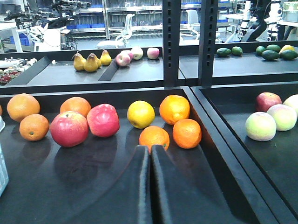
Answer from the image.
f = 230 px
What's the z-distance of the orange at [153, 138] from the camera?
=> 536 mm
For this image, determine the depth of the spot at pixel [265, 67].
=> 1267 mm
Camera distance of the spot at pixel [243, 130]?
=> 667 mm
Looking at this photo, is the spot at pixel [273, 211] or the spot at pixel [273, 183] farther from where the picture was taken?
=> The spot at pixel [273, 183]
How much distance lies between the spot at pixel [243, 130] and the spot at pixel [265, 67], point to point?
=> 751 mm
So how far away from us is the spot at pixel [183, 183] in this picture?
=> 82 mm
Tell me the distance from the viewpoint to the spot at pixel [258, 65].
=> 1295 mm
